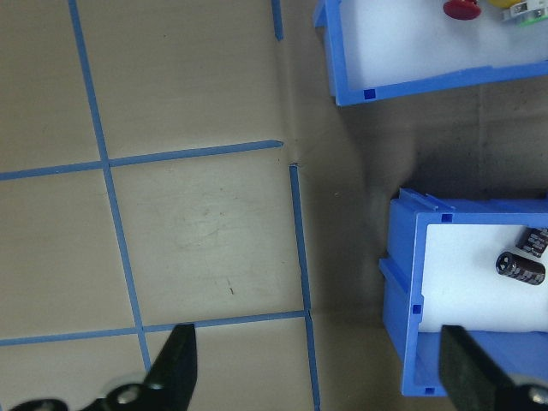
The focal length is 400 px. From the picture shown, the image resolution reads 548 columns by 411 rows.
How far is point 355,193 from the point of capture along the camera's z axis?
1.691 feet

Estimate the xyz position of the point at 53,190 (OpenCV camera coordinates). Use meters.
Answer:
(-0.296, -0.020, 0.523)

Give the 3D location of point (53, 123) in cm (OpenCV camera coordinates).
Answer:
(-28.6, -10.5, 50.5)

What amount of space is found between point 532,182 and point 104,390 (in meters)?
0.660

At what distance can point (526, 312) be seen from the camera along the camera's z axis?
0.517m

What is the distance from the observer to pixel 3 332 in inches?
22.43

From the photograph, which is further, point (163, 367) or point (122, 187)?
point (122, 187)

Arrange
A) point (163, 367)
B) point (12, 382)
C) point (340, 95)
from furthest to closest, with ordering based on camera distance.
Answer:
point (12, 382) > point (340, 95) > point (163, 367)

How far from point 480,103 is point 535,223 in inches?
7.14

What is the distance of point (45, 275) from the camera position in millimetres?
549

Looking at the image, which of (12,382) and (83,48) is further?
(12,382)

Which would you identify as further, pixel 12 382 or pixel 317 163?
pixel 12 382

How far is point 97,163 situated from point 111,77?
111mm

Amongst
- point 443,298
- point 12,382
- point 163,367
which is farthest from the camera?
point 12,382

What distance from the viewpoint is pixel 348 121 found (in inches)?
19.55

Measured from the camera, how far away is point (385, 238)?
0.528 meters

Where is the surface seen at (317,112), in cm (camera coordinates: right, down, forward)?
(5.0, -11.7, 49.5)

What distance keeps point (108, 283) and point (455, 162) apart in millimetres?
492

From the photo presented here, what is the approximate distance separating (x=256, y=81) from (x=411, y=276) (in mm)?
291

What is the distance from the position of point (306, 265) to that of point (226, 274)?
11.0 cm

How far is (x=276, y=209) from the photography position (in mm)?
523

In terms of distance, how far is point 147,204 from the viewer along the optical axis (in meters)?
0.525

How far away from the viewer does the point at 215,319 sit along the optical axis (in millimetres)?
558
